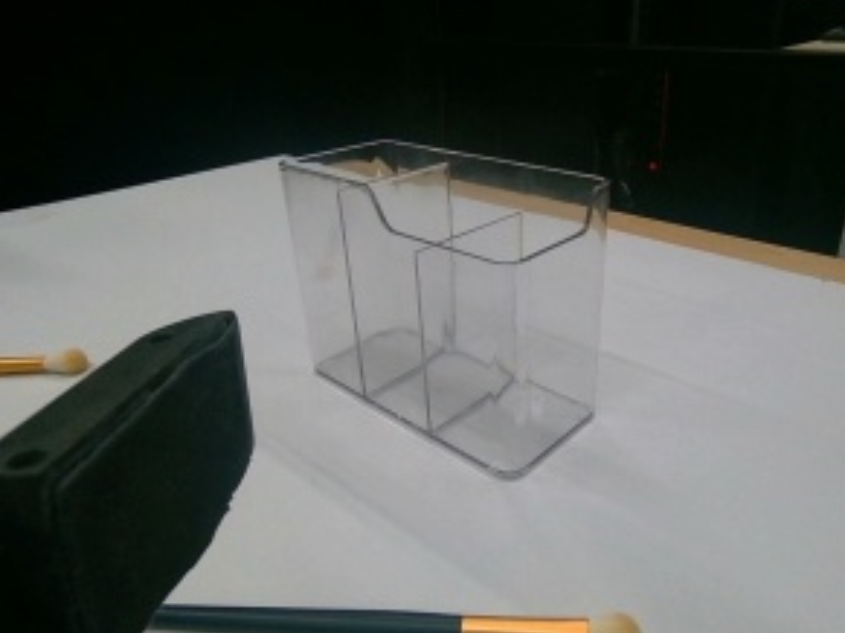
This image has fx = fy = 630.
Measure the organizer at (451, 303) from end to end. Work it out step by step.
Actual span ≈ 12.1 cm
Edges: (426, 434), (447, 150)
Span in pixels = √((447 - 426)² + (434 - 150)²) = 285 px
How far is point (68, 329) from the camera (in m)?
0.348
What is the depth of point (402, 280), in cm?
23.0
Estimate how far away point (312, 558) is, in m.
0.200
